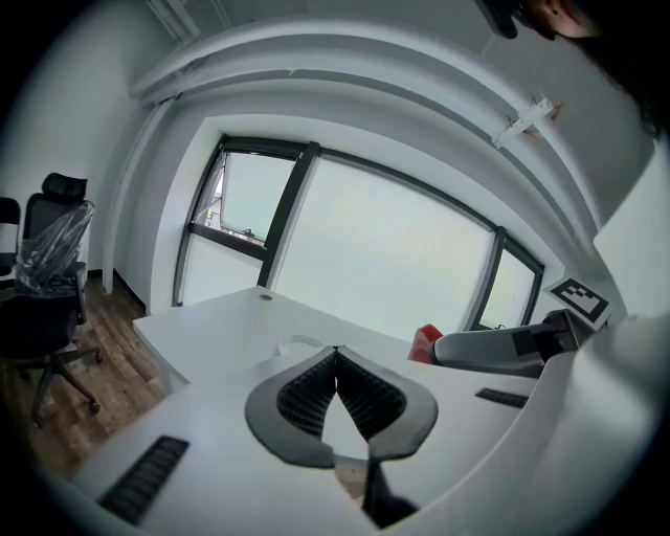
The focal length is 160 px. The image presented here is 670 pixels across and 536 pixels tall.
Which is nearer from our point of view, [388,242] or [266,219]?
[388,242]

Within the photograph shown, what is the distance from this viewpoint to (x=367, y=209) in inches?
41.62

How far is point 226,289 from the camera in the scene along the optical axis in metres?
1.131

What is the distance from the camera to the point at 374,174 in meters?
1.044

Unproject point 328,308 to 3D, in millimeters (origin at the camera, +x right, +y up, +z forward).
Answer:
(-49, -289, 1103)

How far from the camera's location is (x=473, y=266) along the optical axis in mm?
1046

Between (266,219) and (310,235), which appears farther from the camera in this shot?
(266,219)

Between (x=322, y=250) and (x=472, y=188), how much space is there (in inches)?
43.25

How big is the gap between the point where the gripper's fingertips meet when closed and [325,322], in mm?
558

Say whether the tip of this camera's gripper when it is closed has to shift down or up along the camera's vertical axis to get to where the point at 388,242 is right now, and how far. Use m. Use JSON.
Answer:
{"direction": "up", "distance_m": 0.231}

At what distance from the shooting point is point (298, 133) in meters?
0.888

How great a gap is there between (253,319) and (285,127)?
3.910 ft

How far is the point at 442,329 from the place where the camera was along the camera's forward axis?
3.553 feet

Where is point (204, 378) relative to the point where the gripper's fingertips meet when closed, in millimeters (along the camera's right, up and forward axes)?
(-242, -146, 90)

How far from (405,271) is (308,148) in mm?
1132

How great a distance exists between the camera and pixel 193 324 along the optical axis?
0.311 metres

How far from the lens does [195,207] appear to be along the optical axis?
105.8 cm

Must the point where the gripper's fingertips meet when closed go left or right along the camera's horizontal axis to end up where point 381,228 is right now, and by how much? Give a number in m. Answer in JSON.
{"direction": "right", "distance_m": 0.315}

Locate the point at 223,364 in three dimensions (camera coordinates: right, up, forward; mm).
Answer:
(-226, -197, 251)

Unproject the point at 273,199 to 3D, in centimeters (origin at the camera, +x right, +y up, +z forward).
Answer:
(-50.4, 56.4, 119.3)

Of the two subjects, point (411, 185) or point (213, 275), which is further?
point (213, 275)

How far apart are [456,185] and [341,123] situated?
831 millimetres

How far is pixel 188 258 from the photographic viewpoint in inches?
45.14

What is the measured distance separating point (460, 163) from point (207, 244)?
1.922 metres

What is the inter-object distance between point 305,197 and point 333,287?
2.215 ft
